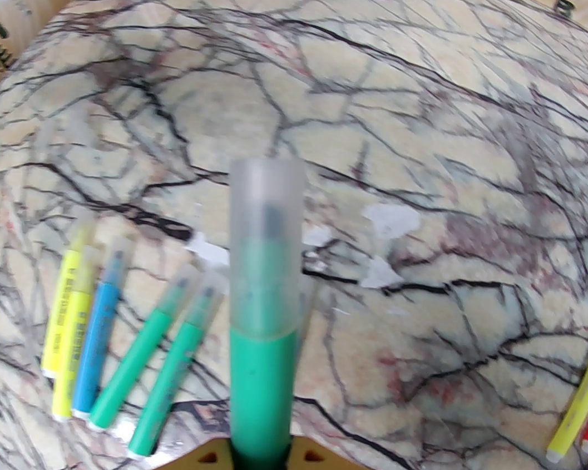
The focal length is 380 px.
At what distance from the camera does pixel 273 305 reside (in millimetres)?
72

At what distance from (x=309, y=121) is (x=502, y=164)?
14.8cm

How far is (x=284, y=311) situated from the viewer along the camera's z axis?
0.241ft

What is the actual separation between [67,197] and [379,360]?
27.6 centimetres

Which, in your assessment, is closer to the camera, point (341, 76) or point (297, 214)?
point (297, 214)

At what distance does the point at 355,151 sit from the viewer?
25.4 centimetres

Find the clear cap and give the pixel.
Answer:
(266, 243)

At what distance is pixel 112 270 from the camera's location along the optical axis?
0.236 m

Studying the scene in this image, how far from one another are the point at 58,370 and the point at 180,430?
0.099 meters

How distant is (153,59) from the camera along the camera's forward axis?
327 millimetres

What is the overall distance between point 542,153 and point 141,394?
33.7 centimetres

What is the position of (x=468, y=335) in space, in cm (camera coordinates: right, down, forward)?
(10.5, 5.8, 19.9)

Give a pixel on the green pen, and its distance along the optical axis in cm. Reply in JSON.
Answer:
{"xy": [262, 376], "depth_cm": 7.4}

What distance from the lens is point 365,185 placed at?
243 mm

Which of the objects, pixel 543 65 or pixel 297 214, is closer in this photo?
pixel 297 214

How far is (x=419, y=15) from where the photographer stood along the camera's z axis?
0.304 m

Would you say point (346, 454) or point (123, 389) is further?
point (123, 389)

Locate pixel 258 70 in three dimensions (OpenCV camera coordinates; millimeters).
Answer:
(-28, -140, 296)

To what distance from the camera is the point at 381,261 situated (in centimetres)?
22.3
